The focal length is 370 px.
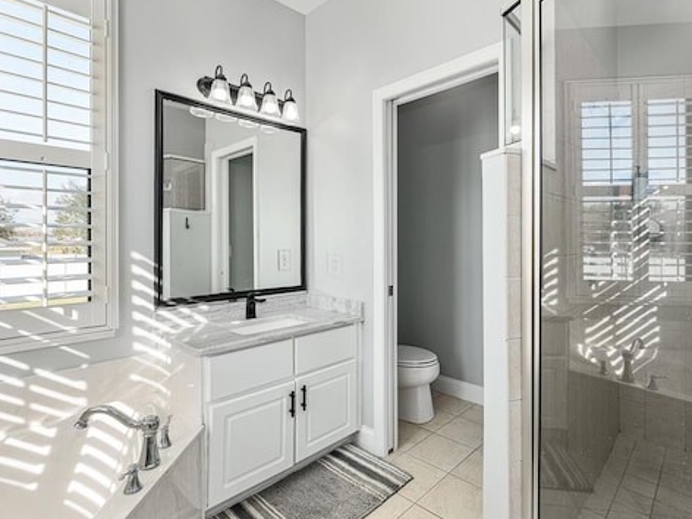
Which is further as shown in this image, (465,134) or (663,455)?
(465,134)

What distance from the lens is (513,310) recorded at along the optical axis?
49.3 inches

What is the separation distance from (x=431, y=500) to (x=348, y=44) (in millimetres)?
2632

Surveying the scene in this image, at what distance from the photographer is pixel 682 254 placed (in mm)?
793

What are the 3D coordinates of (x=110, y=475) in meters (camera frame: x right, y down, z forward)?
(-0.93, 0.86, 1.64)

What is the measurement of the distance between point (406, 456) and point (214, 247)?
1.66 m

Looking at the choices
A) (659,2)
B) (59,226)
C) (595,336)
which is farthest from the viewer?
(59,226)

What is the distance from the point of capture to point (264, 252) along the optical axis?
247cm

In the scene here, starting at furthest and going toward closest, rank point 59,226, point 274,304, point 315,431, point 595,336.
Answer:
point 274,304
point 315,431
point 59,226
point 595,336

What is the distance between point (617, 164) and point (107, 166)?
209 centimetres

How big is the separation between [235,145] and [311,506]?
6.54ft

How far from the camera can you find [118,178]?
1907 mm

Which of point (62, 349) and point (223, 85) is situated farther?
point (223, 85)

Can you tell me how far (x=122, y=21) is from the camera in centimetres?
190

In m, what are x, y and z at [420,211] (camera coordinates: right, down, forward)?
(0.66, -0.42, 3.19)

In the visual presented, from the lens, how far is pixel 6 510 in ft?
5.00

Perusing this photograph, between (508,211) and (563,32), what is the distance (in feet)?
1.98

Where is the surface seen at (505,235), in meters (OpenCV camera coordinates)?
(0.56, -0.09, 1.24)

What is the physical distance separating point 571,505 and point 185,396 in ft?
5.27

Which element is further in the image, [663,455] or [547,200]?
[547,200]

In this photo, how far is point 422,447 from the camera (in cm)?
229

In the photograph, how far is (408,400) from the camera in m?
2.61

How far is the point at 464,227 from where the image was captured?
2.89 meters
